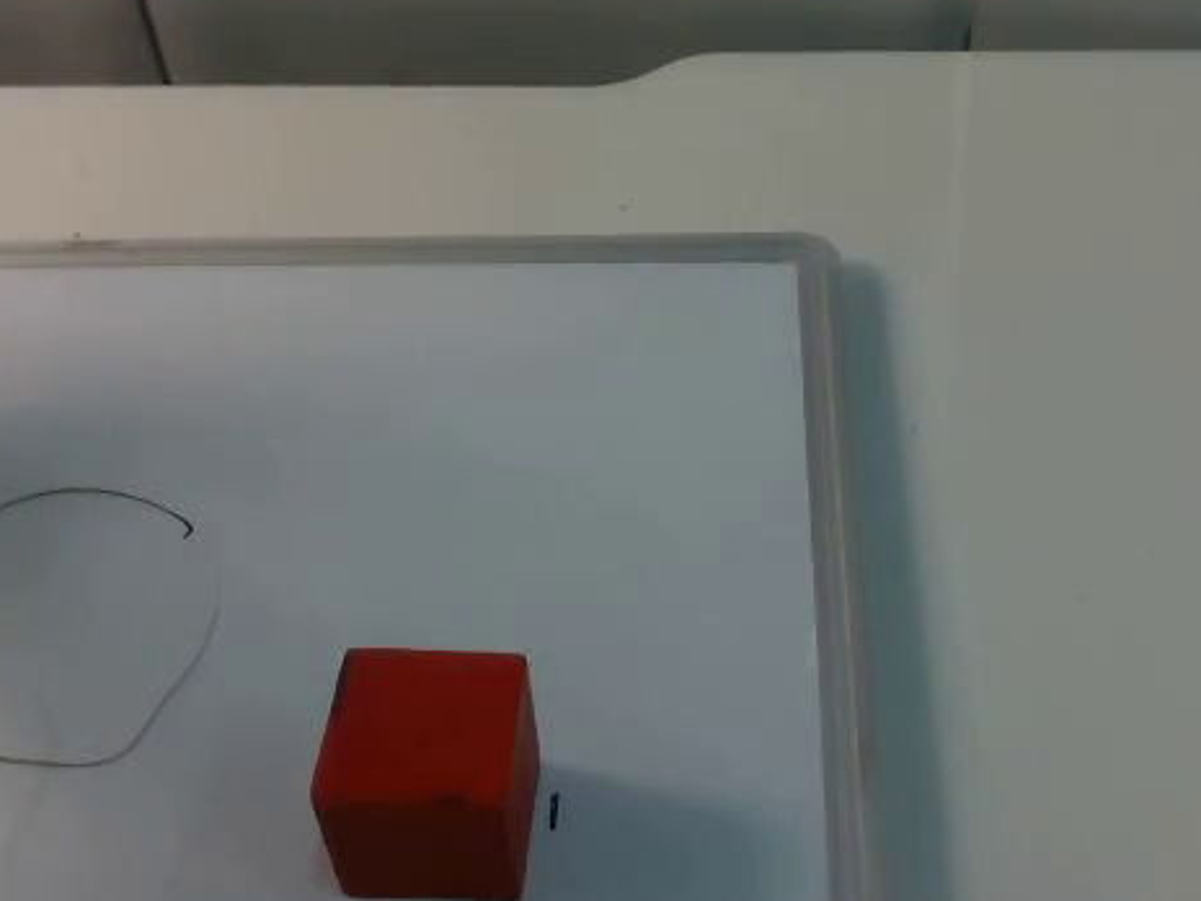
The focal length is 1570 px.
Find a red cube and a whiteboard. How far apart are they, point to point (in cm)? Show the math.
Red cube: at (430, 760), depth ≈ 39.3 cm
Whiteboard: at (543, 460), depth ≈ 54.2 cm
Gap in the image plane ≈ 9.4 cm
Depth gap = 54.2 - 39.3 = 14.9 cm
Distance = sqrt(gap in the image plane^2 + depth gap^2) = sqrt(9.4^2 + 14.9^2) = 17.6 cm
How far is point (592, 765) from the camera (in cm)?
45.6
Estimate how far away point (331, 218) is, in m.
0.654
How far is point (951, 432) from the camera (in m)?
0.557
